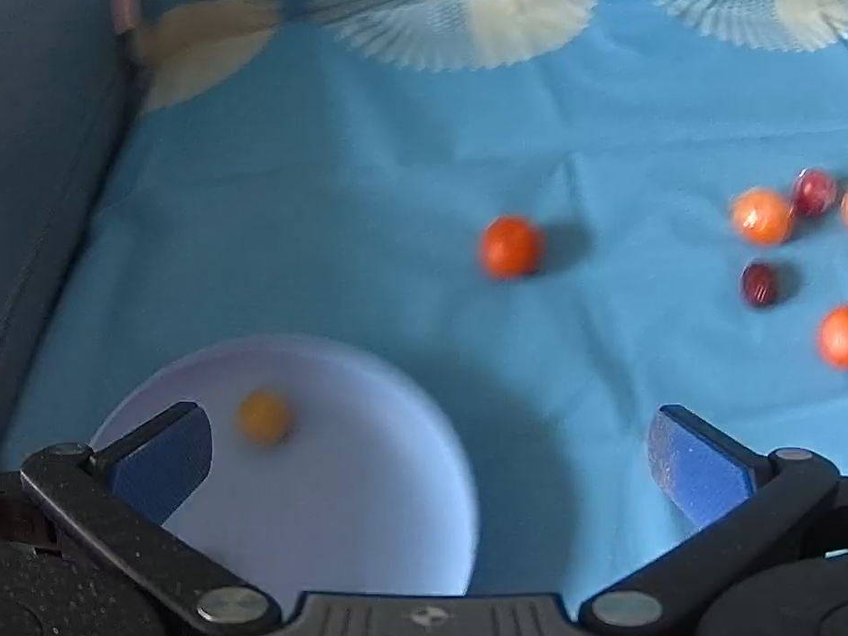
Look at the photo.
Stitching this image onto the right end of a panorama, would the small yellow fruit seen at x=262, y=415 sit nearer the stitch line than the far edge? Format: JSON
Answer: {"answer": "yes"}
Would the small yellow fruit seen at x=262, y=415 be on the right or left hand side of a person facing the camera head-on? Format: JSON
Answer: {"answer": "right"}
